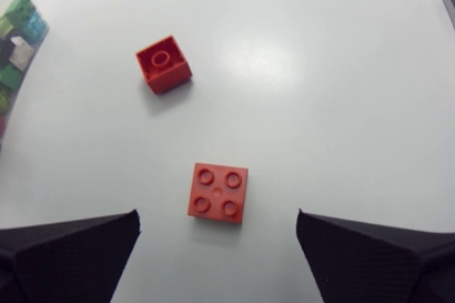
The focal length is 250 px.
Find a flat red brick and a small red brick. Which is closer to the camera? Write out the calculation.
Flat red brick: pixel (218, 192), depth ≈ 14.3 cm
Small red brick: pixel (163, 63), depth ≈ 16.8 cm
Depths: 14.3 < 16.8
Closer to the camera: flat red brick
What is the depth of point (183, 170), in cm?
16.8
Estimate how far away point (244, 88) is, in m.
0.18
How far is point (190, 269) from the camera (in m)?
0.15
